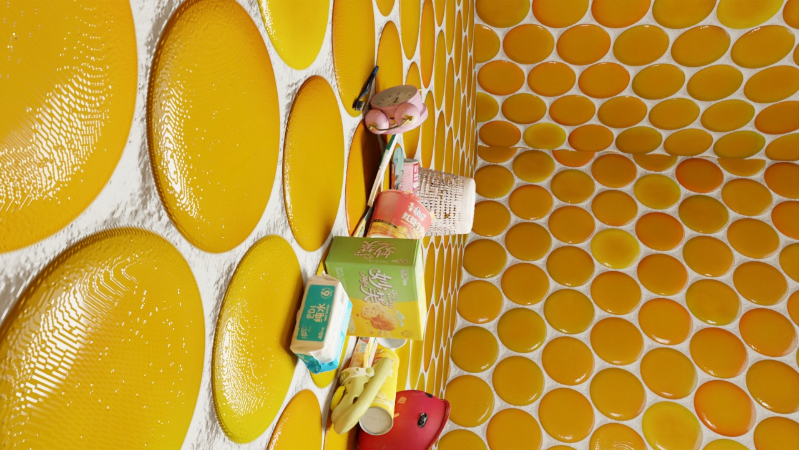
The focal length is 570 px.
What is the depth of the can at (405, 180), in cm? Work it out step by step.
Opposite edges: (407, 158), (407, 192)
Actual size across the view ≈ 8.2 cm
Size in the image = 192 − 158 = 34 px
Distance from the camera = focal length × actual size ÷ size in the image = 570 × 8.2 ÷ 34 = 137.5 cm
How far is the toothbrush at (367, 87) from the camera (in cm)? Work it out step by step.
Opposite edges: (378, 66), (353, 109)
Actual size across the view ≈ 9.7 cm
Size in the image = √((378 − 353)² + (109 − 66)²) = 50 px
Distance from the camera = focal length × actual size ÷ size in the image = 570 × 9.7 ÷ 50 = 110.6 cm
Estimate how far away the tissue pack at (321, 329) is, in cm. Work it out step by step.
Opposite edges: (334, 277), (310, 372)
Actual size across the view ≈ 15.0 cm
Size in the image = √((334 − 310)² + (372 − 277)²) = 98 px
Distance from the camera = focal length × actual size ÷ size in the image = 570 × 15.0 ÷ 98 = 87.2 cm
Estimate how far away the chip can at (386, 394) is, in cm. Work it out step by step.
Opposite edges: (392, 350), (372, 435)
Actual size across the view ≈ 18.9 cm
Size in the image = √((392 − 372)² + (435 − 350)²) = 87 px
Distance from the camera = focal length × actual size ÷ size in the image = 570 × 18.9 ÷ 87 = 123.8 cm
